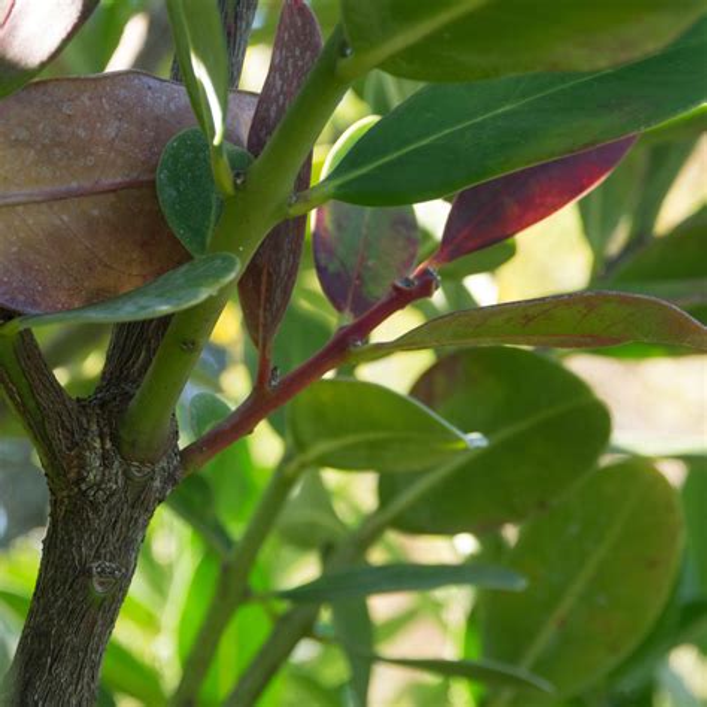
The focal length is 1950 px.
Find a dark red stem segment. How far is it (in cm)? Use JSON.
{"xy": [308, 372], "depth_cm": 36.0}
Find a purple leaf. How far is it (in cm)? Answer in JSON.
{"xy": [524, 199], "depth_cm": 39.5}
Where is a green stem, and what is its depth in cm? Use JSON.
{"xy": [236, 240], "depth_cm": 33.2}
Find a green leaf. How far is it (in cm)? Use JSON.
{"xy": [401, 582], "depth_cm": 45.0}
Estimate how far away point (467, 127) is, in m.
0.347
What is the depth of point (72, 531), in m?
0.345
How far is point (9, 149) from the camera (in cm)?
34.1
